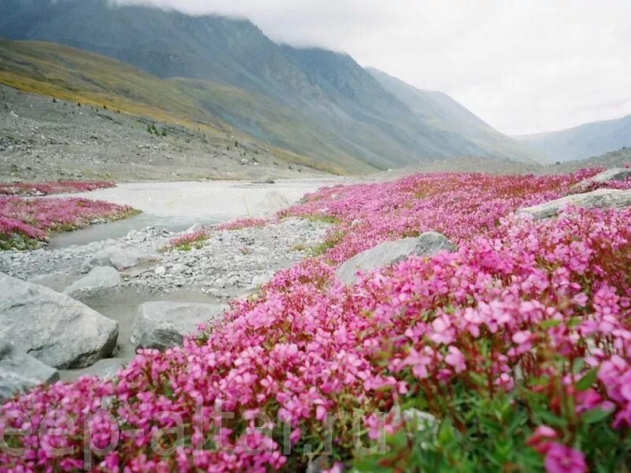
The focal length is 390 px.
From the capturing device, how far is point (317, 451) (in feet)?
9.42

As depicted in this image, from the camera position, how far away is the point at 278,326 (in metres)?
4.44

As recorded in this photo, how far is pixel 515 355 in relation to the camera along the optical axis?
258 centimetres

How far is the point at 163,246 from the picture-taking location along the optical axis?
1800 cm

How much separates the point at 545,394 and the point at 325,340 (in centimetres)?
204

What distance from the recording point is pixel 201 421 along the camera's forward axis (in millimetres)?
3218

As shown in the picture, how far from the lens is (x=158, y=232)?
77.6 ft

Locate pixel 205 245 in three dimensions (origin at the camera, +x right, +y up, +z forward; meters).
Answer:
(-4.70, -0.40, 16.85)

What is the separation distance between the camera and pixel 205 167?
257 ft

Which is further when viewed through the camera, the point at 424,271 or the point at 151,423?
the point at 424,271

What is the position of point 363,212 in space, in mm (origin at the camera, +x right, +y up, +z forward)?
(2569, 1291, 20595)

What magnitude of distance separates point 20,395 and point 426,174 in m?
30.8

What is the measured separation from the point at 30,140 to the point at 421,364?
75242 millimetres

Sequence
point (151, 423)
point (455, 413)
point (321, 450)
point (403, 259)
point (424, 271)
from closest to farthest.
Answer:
point (455, 413)
point (321, 450)
point (151, 423)
point (424, 271)
point (403, 259)

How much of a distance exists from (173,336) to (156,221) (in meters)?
23.6

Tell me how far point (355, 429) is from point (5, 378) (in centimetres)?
479

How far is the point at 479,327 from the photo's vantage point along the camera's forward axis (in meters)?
3.09

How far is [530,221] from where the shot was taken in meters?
6.45

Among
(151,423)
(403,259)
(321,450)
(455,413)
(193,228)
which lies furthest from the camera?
(193,228)

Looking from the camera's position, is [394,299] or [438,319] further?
[394,299]

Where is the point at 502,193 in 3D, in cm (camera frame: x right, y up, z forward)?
(741, 171, 1501)

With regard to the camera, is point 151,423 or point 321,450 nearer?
point 321,450

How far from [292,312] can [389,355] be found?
2292 mm
